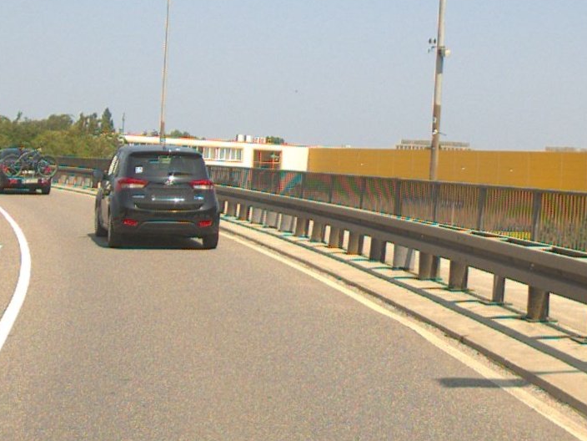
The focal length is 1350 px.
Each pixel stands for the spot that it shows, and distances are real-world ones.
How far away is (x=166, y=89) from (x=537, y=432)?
1744 inches

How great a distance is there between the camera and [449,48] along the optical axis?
2598cm

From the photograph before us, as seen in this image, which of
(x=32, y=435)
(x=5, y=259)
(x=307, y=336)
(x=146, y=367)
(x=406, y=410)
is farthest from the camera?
(x=5, y=259)

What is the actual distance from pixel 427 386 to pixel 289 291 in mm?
6147

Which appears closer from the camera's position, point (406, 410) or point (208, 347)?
point (406, 410)

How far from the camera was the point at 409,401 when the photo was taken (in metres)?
8.26

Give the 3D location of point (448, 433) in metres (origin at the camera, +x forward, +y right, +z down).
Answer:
(7.33, 0.83, 1.09)

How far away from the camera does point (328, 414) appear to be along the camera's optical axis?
25.6ft

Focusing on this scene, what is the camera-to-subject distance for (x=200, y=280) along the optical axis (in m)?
16.1

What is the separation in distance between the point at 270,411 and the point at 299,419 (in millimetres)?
204

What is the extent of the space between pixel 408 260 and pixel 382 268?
400 mm

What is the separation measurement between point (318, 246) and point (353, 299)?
657 cm

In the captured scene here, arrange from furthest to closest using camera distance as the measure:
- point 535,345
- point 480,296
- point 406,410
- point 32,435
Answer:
point 480,296 > point 535,345 > point 406,410 > point 32,435

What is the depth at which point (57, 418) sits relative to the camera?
761 centimetres

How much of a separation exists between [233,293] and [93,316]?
8.10ft

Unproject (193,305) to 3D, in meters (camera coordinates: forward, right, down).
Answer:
(13.32, -0.98, 0.79)

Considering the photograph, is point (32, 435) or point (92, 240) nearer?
point (32, 435)

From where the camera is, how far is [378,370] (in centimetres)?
943

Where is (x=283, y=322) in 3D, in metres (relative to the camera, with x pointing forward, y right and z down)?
(12.02, -0.09, 0.86)

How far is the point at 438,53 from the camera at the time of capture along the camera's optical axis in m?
26.0

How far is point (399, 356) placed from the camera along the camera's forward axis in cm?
1020

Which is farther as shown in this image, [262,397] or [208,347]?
[208,347]

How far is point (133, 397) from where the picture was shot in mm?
8227
